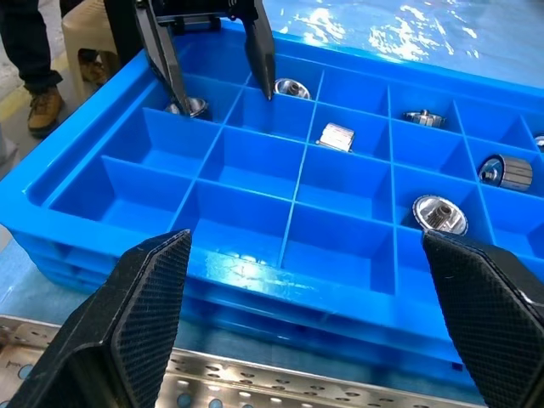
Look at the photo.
Tell me the distance from the viewpoint to the spot at column 46, row 143. Measure in cm. Round it. Leave out the unit.
Answer:
16
Is the spot at column 206, row 334 in excess of 9 cm from the lens? (Y/N)
Answer:
Y
Pick the nearer of the spot at column 439, row 274 and the spot at column 410, row 164.
Answer:
spot at column 439, row 274
Is the spot at column 254, row 34 more than 9 cm from where the picture was taken? (Y/N)
Answer:
Y
From the camera, how far is the spot at column 293, row 25 (cm)? Round it. Leave out the unit.
Answer:
43
The spot at column 501, row 38 from the spot at column 293, row 25, distance (cm)? Round it. Leave out the unit.
Answer:
31
How far is the spot at column 501, row 38 from me, looking through this camera (cm)? Round it. Leave out the unit.
Answer:
48
